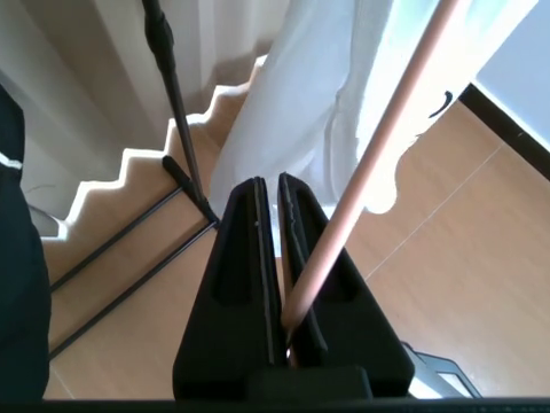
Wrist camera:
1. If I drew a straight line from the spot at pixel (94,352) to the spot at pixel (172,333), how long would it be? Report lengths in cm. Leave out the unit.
24.3
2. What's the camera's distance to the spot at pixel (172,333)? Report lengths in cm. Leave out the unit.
112.8
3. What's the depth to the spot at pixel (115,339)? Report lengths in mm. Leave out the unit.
1107
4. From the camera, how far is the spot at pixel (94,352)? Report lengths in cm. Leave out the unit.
109.1
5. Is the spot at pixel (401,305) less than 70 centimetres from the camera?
no
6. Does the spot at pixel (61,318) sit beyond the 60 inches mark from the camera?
no
